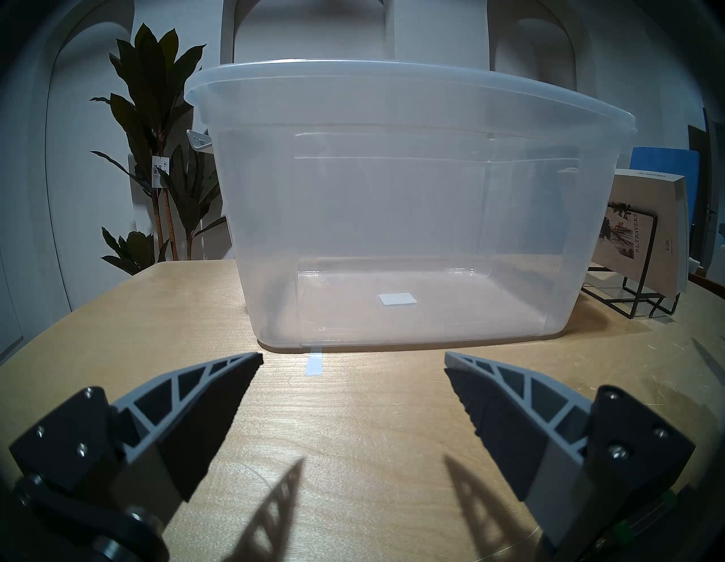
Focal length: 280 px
[request] What's the z-distance of the point at (388, 264) from the camera?
[reply] 23.0 cm
[request] What distance separates the point at (85, 242) from the camera?
[reply] 124.0 cm
[request] Please report the distance between the lens and the point at (350, 476).
[reply] 14.5 cm
[request] Is the point at (201, 210) more remote from the camera than the point at (484, 252)?
[reply] Yep
[request] Under 10 cm from the camera, the point at (335, 375)?
[reply] Nope
[request] Can you tell how far the point at (216, 60) is from the camera?
[reply] 105.8 cm
[request] Any idea how far the point at (388, 264) is from the point at (216, 60)?
[reply] 143.5 cm
